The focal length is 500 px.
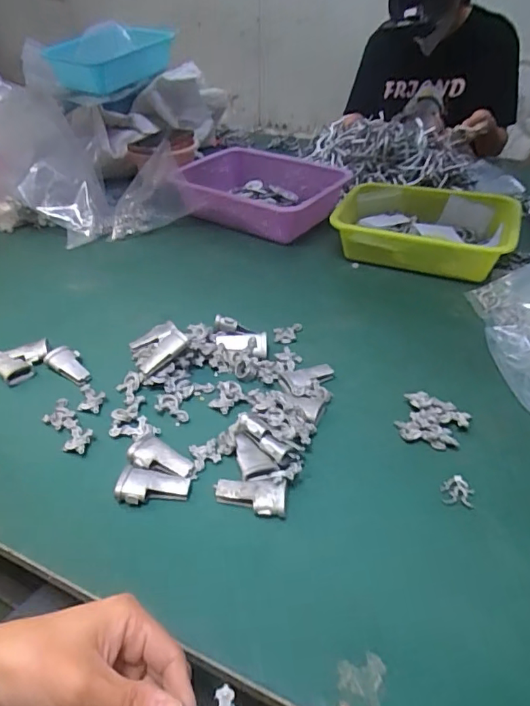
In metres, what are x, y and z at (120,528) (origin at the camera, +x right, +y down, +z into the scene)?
(-0.129, 0.156, 0.443)

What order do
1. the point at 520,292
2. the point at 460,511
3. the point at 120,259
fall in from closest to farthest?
the point at 460,511, the point at 520,292, the point at 120,259

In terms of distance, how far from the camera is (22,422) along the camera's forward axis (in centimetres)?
53.6

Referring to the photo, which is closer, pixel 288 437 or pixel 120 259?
pixel 288 437

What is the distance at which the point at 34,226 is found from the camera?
0.934 m

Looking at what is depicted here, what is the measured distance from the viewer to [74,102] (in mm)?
1016

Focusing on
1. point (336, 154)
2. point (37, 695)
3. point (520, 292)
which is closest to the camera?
point (37, 695)

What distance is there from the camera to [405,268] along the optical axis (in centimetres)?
77.0

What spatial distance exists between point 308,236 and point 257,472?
1.696 ft

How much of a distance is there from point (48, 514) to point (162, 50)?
0.955m

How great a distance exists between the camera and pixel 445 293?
2.407ft

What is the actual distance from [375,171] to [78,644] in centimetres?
91.1

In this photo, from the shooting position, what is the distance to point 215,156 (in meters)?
1.008

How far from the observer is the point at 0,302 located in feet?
2.448

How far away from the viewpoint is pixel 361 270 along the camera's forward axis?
79.1cm

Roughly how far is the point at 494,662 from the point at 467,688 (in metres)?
0.028

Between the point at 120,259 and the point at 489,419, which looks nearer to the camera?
the point at 489,419

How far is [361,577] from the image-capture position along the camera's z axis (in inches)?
15.65

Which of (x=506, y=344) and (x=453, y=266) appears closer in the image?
(x=506, y=344)

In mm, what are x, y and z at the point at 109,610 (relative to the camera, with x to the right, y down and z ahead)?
(-86, 142, 276)

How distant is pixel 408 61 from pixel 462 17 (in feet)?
0.425

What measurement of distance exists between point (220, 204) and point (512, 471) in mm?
636

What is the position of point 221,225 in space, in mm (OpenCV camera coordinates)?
(-81, -235, 917)
